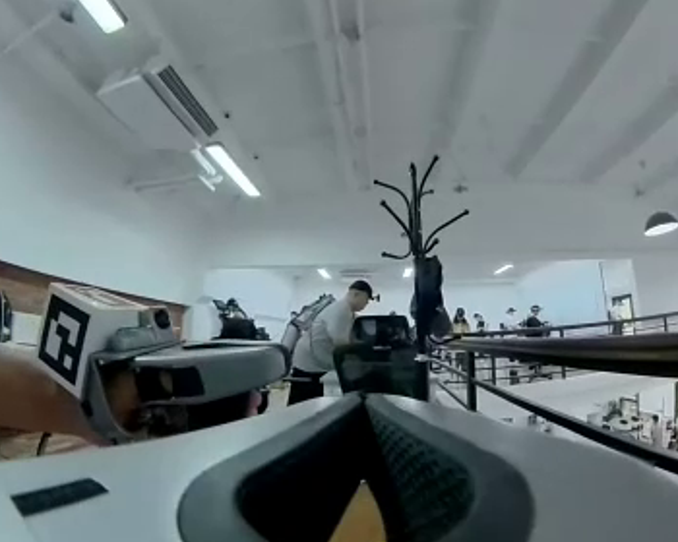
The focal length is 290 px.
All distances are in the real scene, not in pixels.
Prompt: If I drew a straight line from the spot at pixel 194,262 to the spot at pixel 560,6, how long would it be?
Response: 6.96 meters

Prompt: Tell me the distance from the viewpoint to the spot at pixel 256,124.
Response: 3.82 meters

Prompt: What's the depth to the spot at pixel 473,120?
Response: 3.73 meters

